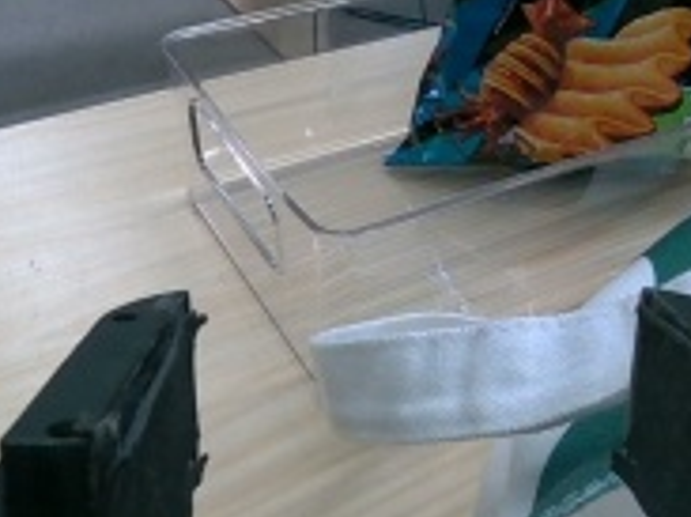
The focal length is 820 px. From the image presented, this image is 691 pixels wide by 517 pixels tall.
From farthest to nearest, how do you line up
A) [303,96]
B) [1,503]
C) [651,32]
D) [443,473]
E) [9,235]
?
[303,96], [9,235], [651,32], [443,473], [1,503]

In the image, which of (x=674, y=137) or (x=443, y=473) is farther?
(x=674, y=137)

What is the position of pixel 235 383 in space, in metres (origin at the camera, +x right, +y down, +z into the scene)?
(-0.040, 0.045, 0.297)

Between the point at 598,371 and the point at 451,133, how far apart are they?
227 mm

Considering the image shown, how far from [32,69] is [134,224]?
168.4 centimetres

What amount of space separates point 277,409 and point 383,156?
0.550ft

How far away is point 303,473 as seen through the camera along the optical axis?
0.27 metres

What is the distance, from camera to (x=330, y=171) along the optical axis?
0.40 metres

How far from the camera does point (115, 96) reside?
70.41 inches

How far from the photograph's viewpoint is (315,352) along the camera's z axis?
0.670 ft

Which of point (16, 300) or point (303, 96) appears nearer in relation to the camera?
point (16, 300)

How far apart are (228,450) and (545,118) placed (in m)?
0.19

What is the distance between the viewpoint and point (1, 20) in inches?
81.65

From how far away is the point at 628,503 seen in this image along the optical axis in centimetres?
22.4

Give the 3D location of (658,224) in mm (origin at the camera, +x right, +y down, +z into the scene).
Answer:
(144, -15, 375)

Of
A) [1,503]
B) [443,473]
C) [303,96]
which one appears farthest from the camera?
[303,96]

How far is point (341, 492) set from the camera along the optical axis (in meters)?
0.26

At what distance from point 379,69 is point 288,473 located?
25.1cm

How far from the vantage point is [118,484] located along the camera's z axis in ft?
0.23

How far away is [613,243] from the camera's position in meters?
0.36

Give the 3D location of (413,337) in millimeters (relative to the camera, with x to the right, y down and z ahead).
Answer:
(15, 17, 176)

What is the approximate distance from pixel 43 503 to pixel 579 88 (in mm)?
313

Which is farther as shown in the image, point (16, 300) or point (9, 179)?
point (9, 179)
